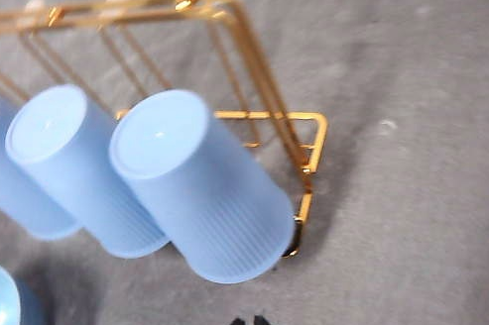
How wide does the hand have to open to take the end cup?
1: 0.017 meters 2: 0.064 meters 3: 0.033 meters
2
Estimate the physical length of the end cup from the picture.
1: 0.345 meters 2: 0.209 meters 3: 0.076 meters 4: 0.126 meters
4
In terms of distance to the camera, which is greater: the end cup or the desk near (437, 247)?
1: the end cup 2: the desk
2
